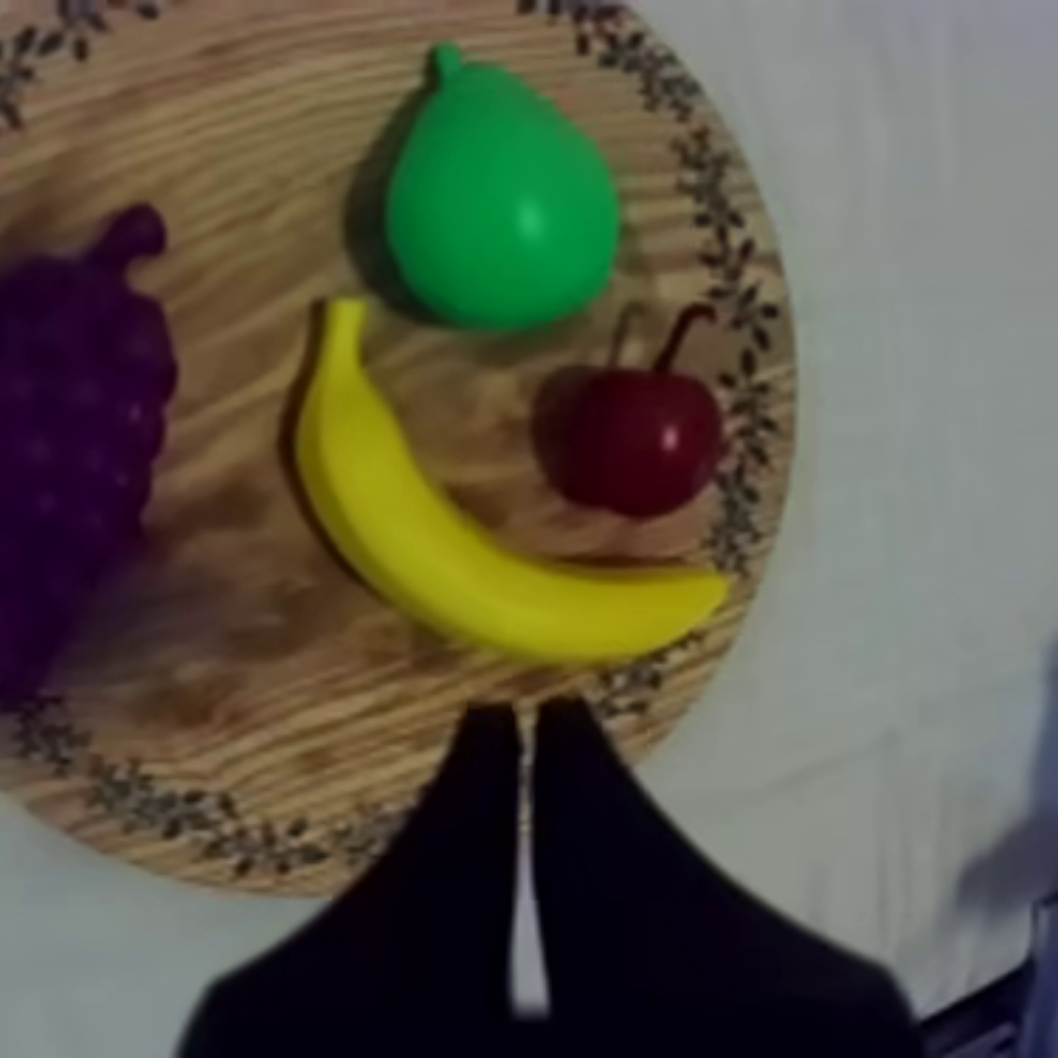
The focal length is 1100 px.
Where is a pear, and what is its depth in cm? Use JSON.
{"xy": [496, 206], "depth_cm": 30.0}
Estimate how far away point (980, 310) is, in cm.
44.5
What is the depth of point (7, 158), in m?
0.295
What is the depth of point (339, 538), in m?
0.330
